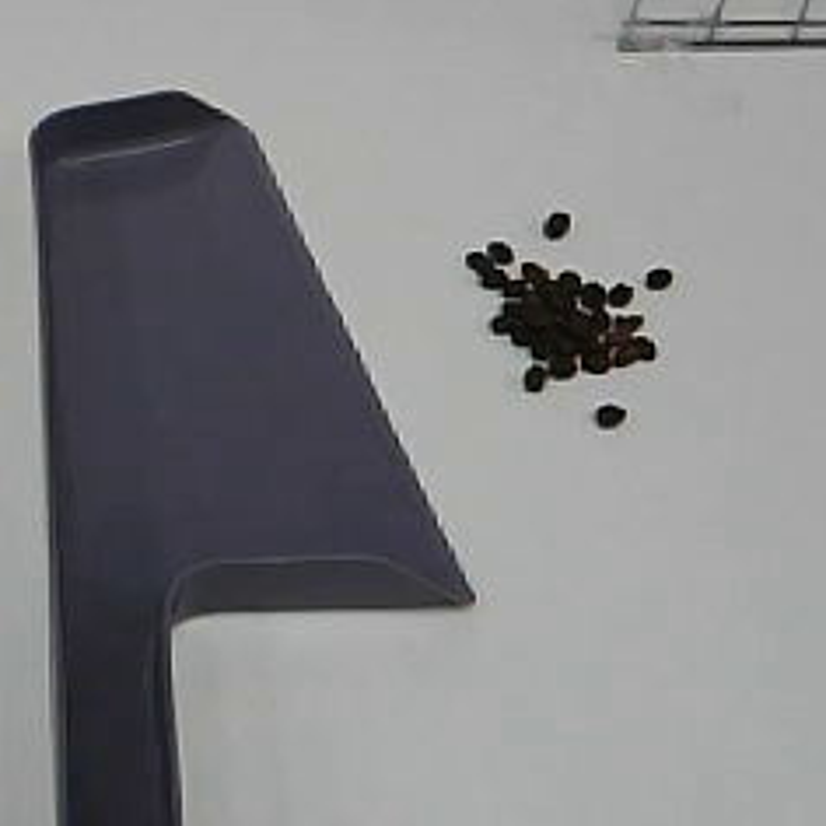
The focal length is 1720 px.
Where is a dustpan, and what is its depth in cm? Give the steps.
Location: (190, 456)
Edge pixels: (51, 616), (474, 601)
Size in the image = sqrt((474 - 51)^2 + (616 - 601)^2) = 423 px
Real size ≈ 11.3 cm
Depth = focal length * real size / size in the image = 1720 * 11.3 / 423 = 45.9 cm
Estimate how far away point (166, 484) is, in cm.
48.0
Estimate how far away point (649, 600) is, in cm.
46.9
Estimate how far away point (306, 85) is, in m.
0.617
